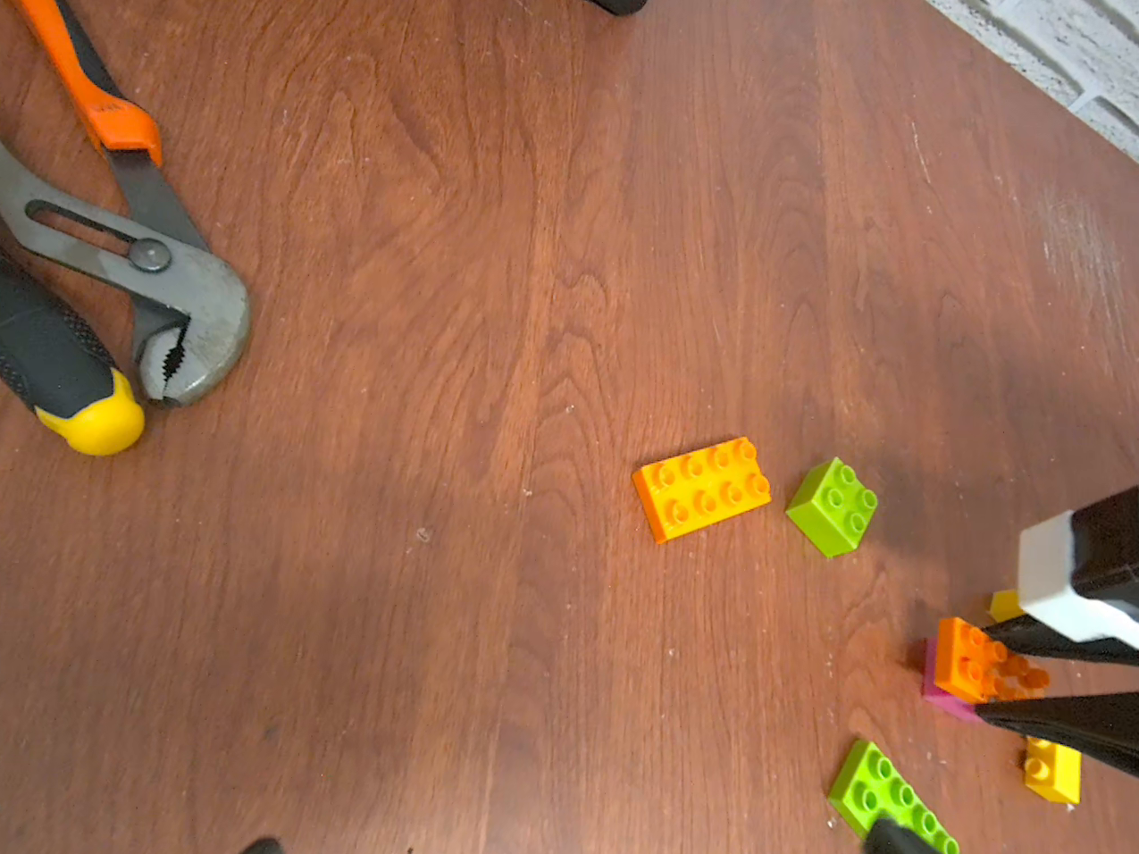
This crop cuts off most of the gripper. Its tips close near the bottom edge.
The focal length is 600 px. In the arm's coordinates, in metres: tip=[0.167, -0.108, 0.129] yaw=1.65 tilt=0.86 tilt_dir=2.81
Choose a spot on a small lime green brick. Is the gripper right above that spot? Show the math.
Small lime green brick: pixel (830, 511)
Spot straight below the gripper: (433, 775)
Error right in the picture ≈ 0.178 m
Error up in the picture ≈ 0.104 m
Picture right, in the arm's axes = (cos(yaw), sin(yaw)) = (cos(1.65), sin(1.65)) = (-0.079, 0.997)
Picture up, in the arm's axes = (-sin(yaw), cos(yaw)) = (-0.997, -0.079)
Move = error right × picture right + error up × picture up = 0.178 × (-0.079, 0.997) + 0.104 × (-0.997, -0.079) = (-0.118, 0.169) m
New position = tip + move = (0.167, -0.108) + (-0.118, 0.169) = (0.049, 0.061) m
Distance to move = √((-0.118)² + 0.169²) = 0.206 m
Lined up (within 0.02 m)? 0.206 ≥ 0.02, so no
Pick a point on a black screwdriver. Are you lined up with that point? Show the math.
Black screwdriver: pixel (44, 351)
Spot straight below the gripper: (433, 775)
Error right in the picture ≈ -0.121 m
Error up in the picture ≈ 0.113 m
Picture right, in the arm's axes = (cos(yaw), sin(yaw)) = (cos(1.65), sin(1.65)) = (-0.079, 0.997)
Picture up, in the arm's axes = (-sin(yaw), cos(yaw)) = (-0.997, -0.079)
Move = error right × picture right + error up × picture up = -0.121 × (-0.079, 0.997) + 0.113 × (-0.997, -0.079) = (-0.103, -0.130) m
New position = tip + move = (0.167, -0.108) + (-0.103, -0.130) = (0.064, -0.238) m
Distance to move = √((-0.103)² + (-0.130)²) = 0.166 m
Lined up (within 0.02 m)? 0.166 ≥ 0.02, so no
